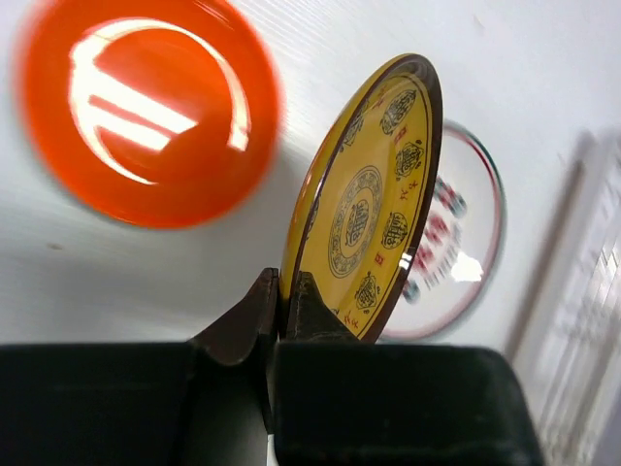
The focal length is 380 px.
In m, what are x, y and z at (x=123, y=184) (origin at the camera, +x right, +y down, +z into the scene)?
(-0.112, -0.032, 0.236)

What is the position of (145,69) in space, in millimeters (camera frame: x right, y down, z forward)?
(-99, -105, 237)

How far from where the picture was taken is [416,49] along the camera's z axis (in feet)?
1.101

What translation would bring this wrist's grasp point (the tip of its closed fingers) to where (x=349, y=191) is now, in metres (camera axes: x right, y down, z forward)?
(0.026, -0.037, 0.024)

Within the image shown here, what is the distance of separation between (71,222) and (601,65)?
23.23 inches

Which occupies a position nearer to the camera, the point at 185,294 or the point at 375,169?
the point at 375,169

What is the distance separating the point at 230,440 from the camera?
6.2 centimetres

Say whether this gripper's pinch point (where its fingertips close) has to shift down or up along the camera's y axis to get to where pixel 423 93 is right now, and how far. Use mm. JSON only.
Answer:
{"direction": "up", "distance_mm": 82}

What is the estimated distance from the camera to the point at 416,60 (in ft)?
0.492

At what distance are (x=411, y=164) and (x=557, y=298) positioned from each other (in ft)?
1.157

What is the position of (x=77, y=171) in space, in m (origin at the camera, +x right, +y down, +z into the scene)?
(-0.130, -0.038, 0.218)

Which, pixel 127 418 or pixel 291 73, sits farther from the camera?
pixel 291 73

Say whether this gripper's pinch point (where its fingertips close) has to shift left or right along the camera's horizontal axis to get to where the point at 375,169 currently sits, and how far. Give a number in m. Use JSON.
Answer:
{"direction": "right", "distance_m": 0.041}

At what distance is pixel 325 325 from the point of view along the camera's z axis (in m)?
0.089

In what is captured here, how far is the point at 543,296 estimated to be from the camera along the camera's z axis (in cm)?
45.7

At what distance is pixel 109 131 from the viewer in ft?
0.771

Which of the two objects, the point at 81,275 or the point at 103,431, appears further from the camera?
the point at 81,275

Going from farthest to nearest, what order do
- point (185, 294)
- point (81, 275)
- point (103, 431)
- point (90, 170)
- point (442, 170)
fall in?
1. point (442, 170)
2. point (185, 294)
3. point (81, 275)
4. point (90, 170)
5. point (103, 431)

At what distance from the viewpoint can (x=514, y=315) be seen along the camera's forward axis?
465 mm

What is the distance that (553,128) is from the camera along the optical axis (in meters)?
0.439

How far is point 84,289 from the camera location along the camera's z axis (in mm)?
252

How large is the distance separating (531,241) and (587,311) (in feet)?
0.545

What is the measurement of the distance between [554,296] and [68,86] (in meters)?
0.513

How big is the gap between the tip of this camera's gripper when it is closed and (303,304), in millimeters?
45

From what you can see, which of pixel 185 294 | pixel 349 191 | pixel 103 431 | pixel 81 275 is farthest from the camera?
pixel 185 294

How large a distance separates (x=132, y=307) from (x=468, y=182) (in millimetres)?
310

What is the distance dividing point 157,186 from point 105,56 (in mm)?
82
